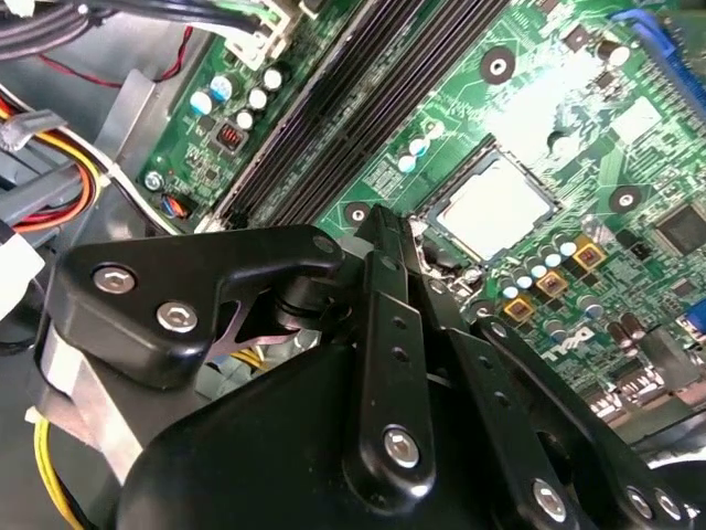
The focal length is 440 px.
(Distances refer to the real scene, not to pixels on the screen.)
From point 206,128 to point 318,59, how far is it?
2.01 inches

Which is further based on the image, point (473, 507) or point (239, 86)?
point (239, 86)

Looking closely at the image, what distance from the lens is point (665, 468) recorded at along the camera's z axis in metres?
0.170

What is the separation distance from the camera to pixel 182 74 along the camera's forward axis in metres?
0.167

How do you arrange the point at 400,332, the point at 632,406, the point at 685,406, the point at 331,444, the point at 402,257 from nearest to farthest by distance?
1. the point at 331,444
2. the point at 400,332
3. the point at 402,257
4. the point at 685,406
5. the point at 632,406

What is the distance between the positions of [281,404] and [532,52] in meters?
0.143

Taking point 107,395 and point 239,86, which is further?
point 239,86

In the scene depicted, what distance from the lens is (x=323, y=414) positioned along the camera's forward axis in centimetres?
7.1

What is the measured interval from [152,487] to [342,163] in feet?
0.442

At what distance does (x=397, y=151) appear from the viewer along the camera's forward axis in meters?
0.169

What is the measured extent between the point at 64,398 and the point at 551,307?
0.625 ft

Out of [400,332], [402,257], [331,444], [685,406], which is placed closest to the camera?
[331,444]

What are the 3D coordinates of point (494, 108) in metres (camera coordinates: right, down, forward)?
(0.052, -0.056, 0.159)

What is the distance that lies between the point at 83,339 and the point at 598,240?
0.187m

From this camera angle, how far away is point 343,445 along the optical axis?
66 mm

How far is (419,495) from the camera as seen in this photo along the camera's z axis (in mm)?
60

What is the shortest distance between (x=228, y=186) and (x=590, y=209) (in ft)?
0.482

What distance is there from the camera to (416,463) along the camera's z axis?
0.207 feet

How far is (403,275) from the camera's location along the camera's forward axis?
11.9 centimetres

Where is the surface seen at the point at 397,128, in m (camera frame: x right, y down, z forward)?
(0.017, -0.050, 0.163)

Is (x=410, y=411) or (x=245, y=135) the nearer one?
(x=410, y=411)

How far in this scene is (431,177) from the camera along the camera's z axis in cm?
17.4

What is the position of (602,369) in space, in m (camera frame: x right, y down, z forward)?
(0.128, 0.054, 0.220)
